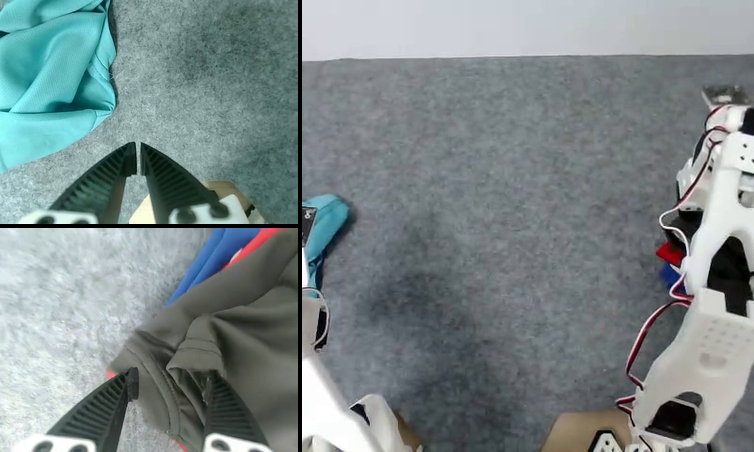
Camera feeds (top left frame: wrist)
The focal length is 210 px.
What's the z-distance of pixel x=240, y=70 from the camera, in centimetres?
20.4 centimetres
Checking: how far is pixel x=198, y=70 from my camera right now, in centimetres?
20.5 centimetres
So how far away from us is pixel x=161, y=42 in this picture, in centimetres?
19.7 centimetres
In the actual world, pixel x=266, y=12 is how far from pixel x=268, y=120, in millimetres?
104 millimetres
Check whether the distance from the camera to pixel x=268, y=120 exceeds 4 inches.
yes
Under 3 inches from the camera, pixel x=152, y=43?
no
